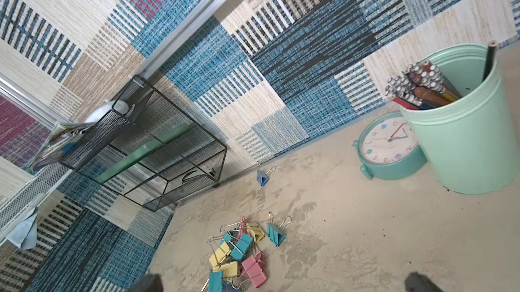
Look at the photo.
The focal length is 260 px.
Q: the depth at the round teal alarm clock, in millimeters? Digits only.
A: 462
Q: Left or right of the claw is the round teal alarm clock?
A: right
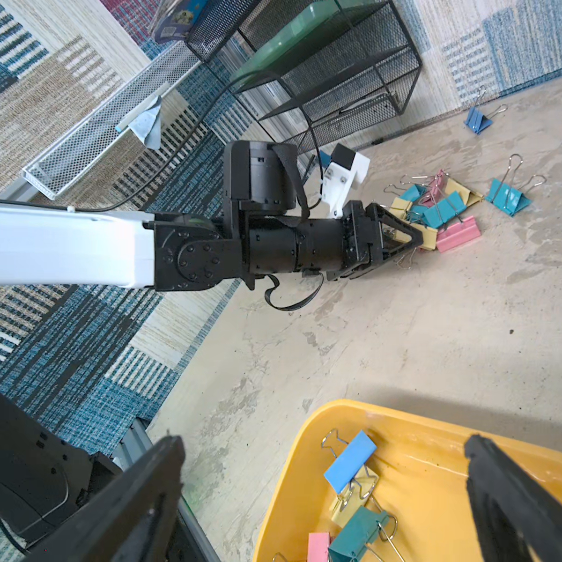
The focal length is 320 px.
Q: the depth at the blue binder clip at <508, 197>, in millimeters? Digits only.
A: 373
Q: Left or right of the claw is the blue binder clip at <508, 197>?
A: right
